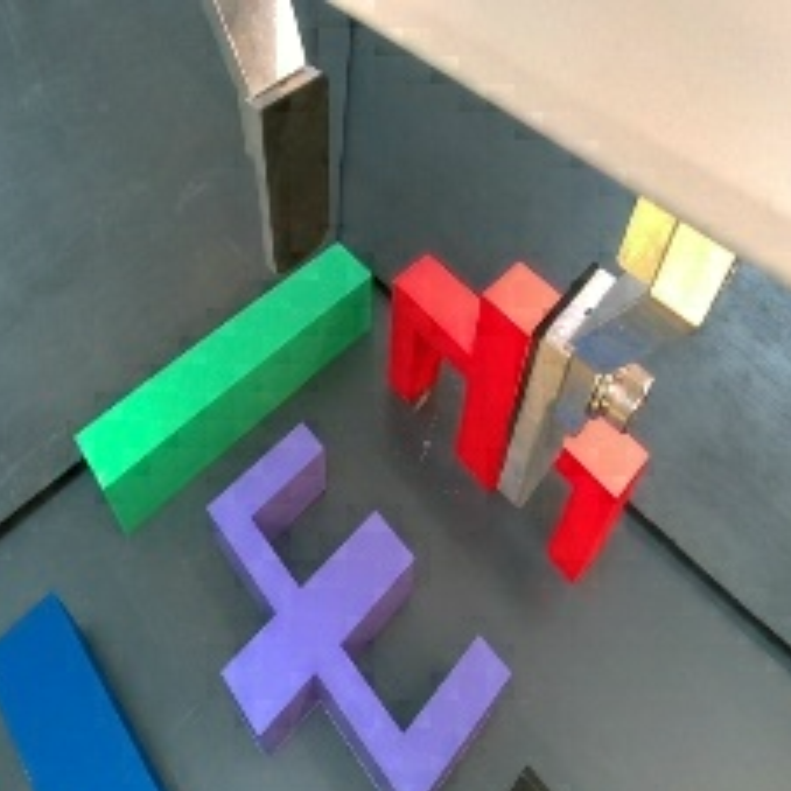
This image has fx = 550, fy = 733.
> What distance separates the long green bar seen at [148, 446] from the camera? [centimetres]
30.7 centimetres
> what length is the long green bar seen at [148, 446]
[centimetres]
19.6 centimetres
